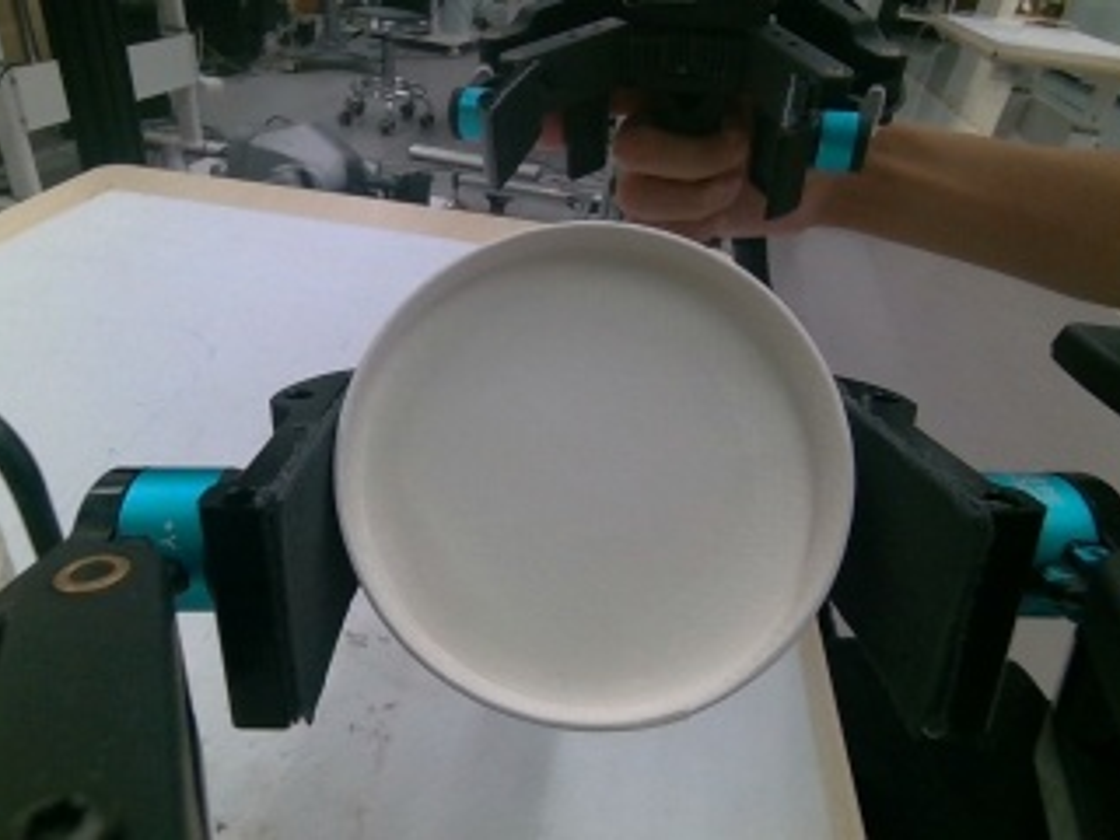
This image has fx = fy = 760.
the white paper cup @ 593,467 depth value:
9 cm
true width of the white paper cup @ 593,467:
6 cm
